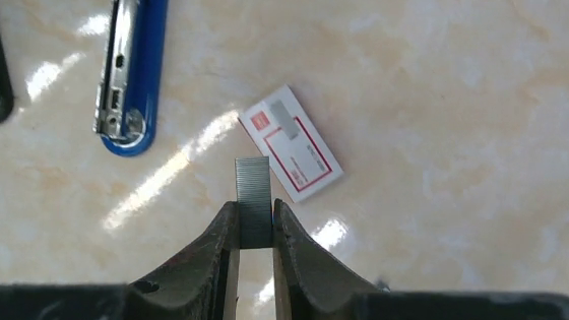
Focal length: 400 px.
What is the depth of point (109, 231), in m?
0.281
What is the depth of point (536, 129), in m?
0.266
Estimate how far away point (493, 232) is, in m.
0.272
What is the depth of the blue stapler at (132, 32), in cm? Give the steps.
Real size: about 3.5 cm
Edges: (109, 30), (164, 35)
Size in pixels = sqrt((164 - 109)^2 + (35 - 30)^2) = 55 px
Distance = focal length * real size / size in pixels = 400 * 3.5 / 55 = 25.5 cm
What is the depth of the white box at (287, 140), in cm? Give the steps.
Real size: about 6.8 cm
Edges: (262, 101), (320, 189)
Size in pixels = sqrt((320 - 262)^2 + (189 - 101)^2) = 105 px
Distance = focal length * real size / size in pixels = 400 * 6.8 / 105 = 25.9 cm
